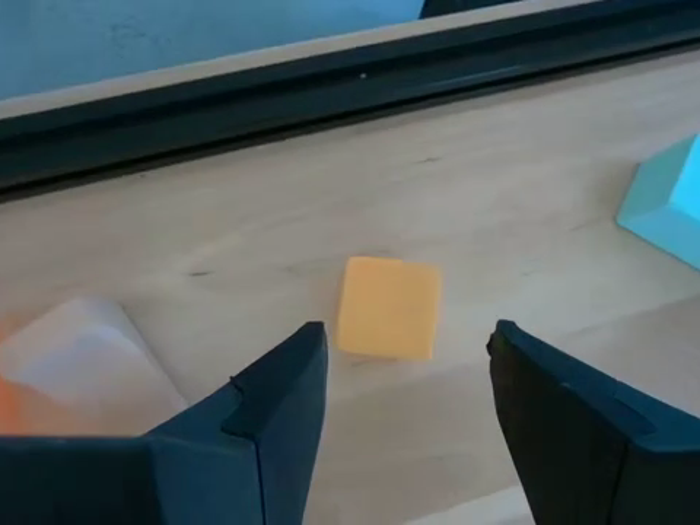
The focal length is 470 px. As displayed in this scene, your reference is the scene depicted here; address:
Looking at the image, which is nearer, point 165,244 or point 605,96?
point 165,244

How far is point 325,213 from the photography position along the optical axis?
18.2cm

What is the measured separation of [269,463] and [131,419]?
0.379ft

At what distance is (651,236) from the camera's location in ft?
0.600

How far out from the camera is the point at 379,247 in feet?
0.596

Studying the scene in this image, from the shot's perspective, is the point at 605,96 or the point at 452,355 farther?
the point at 605,96

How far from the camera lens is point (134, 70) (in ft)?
0.602

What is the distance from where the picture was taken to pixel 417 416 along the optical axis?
0.567 ft

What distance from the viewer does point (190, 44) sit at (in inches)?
7.27

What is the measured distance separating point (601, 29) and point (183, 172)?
177mm

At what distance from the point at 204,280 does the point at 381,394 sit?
0.254ft

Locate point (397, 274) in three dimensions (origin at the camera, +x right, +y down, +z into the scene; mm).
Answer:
(15, 4, 149)

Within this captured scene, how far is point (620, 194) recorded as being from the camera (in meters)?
0.192

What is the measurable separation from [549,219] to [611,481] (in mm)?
145

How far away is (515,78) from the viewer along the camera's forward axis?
0.630ft

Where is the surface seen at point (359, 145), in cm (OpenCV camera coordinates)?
(0.4, -4.6, 18.8)

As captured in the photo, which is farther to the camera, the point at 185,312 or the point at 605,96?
the point at 605,96
